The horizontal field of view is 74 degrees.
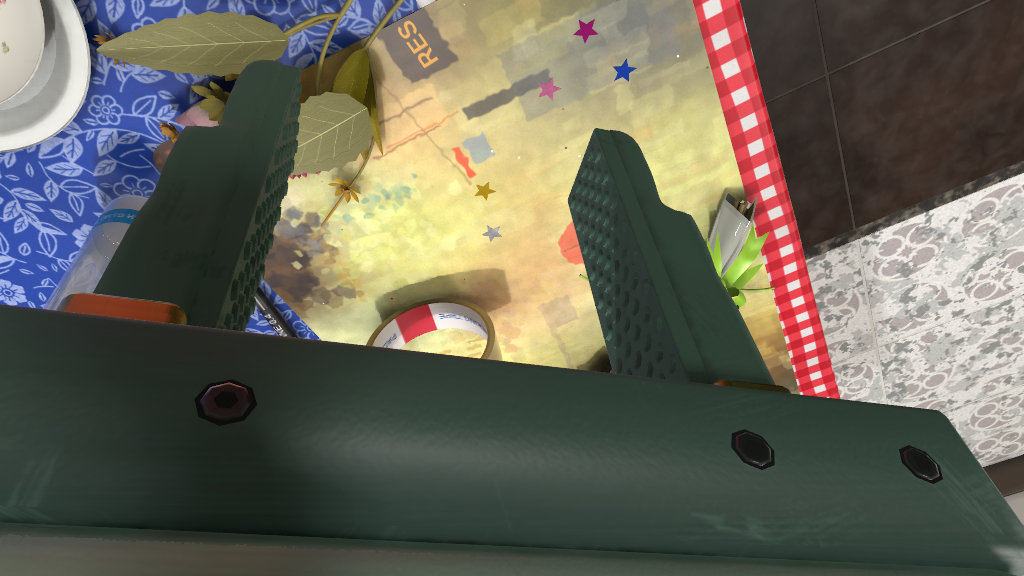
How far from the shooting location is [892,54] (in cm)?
120.2

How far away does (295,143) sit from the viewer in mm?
137

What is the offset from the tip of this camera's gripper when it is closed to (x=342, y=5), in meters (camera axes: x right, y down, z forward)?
(-0.068, -0.105, 0.185)

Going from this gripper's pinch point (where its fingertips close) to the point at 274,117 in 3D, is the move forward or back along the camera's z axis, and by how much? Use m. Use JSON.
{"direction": "back", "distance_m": 0.030}

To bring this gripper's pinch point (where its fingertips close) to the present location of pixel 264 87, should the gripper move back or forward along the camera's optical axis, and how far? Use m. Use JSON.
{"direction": "back", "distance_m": 0.025}

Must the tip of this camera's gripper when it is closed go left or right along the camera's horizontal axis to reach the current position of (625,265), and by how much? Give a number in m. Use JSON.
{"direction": "right", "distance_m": 0.035}

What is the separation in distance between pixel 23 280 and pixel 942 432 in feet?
1.605

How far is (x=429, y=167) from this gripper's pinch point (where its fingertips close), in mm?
251

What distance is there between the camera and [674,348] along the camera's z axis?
10.0 centimetres

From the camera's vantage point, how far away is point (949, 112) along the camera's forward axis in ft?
4.233

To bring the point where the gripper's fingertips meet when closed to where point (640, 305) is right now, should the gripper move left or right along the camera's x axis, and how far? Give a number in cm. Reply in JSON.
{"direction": "right", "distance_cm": 3.6}

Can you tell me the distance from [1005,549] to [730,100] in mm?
352

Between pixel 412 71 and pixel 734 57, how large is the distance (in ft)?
0.567

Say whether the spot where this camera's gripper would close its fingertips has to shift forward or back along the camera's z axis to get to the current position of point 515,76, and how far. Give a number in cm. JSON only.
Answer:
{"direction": "forward", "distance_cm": 21.5}

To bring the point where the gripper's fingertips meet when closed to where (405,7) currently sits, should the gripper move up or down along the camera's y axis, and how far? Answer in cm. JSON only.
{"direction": "up", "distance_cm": 10.6}

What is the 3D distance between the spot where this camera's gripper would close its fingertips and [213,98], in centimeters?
22.8

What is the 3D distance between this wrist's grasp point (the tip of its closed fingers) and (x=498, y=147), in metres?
0.246

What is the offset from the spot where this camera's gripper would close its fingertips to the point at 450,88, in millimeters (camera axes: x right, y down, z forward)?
(-18, -74, 216)

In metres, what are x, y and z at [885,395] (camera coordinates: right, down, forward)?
(1.009, 0.290, 1.851)

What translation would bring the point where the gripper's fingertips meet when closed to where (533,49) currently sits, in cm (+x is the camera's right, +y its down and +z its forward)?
(2.5, -9.1, 20.6)
